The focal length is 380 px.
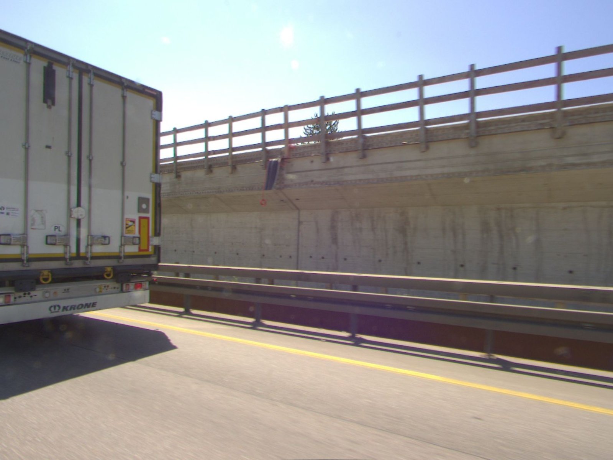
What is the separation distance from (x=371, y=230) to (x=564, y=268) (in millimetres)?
4735

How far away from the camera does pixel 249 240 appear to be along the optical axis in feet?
43.5

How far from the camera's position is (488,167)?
8.01 m

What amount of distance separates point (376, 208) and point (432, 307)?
3.00m

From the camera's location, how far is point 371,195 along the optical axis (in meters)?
10.1

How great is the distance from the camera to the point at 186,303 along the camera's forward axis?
809 cm

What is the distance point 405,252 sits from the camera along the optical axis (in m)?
10.1

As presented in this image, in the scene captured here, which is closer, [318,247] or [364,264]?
[364,264]

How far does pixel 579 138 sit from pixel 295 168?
22.2 ft

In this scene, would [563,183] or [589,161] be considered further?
[563,183]

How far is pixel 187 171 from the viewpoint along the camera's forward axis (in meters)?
13.5

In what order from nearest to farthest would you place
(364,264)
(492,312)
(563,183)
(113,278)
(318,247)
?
(113,278)
(563,183)
(492,312)
(364,264)
(318,247)

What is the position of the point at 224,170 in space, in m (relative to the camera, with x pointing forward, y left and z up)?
(12.44, 2.65, 1.85)

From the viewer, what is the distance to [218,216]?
14116 mm

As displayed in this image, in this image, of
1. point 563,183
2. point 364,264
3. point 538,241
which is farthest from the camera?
point 364,264

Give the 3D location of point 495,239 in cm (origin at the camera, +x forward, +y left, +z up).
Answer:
(891, -458, -23)

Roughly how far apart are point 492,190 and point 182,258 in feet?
38.0

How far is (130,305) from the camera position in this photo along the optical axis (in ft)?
19.6

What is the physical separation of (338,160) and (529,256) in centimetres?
519

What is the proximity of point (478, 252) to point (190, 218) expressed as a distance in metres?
10.7

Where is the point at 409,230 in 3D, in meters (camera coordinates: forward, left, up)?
(10.08, -2.81, 0.00)

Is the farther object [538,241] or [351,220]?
[351,220]

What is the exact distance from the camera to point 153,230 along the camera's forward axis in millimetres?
6185
